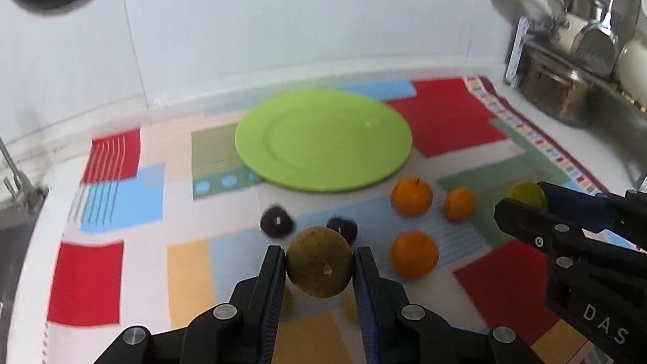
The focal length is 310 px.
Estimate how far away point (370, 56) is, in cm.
47.2
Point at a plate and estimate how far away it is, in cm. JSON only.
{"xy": [322, 139], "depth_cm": 38.4}
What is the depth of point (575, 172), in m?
0.350
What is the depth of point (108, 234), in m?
0.265
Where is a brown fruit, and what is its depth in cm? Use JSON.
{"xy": [319, 262], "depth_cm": 11.1}
